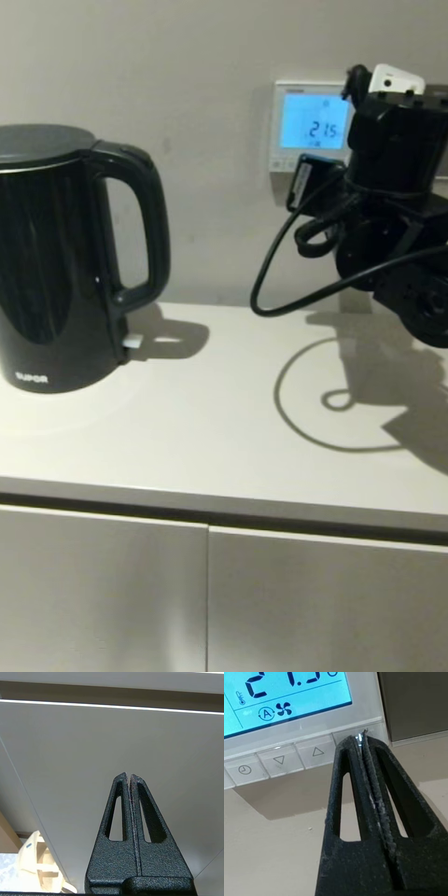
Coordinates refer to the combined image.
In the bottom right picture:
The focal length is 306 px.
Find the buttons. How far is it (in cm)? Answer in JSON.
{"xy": [278, 759], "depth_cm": 12.1}
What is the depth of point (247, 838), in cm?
17.5
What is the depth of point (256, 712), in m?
0.109
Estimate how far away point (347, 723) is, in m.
0.112
